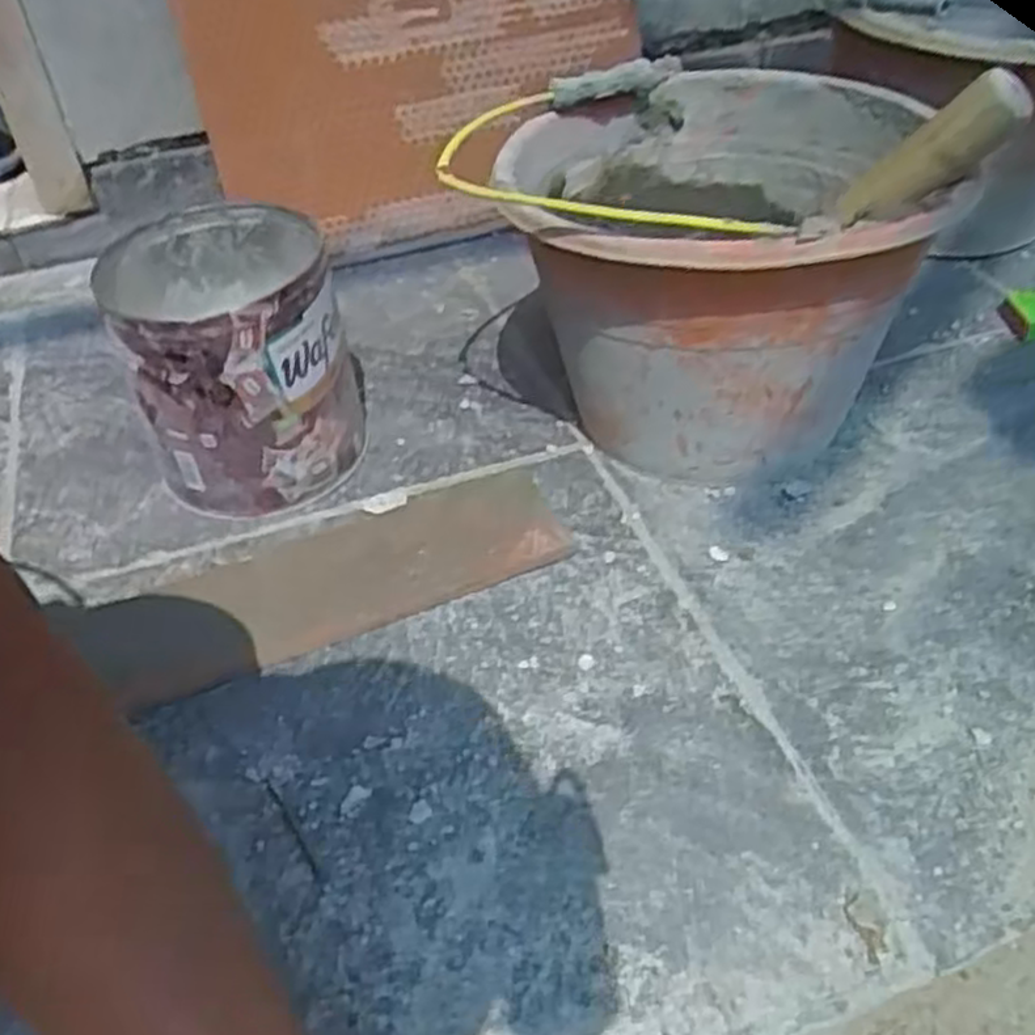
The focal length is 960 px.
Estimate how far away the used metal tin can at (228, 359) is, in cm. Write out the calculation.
Edge pixels: (194, 207), (273, 513)
Actual size ≈ 21.7 cm
Size in pixels = √((273 − 194)² + (513 − 207)²) = 316 px
Depth = focal length × actual size / size in pixels = 960 × 21.7 / 316 = 65.9 cm
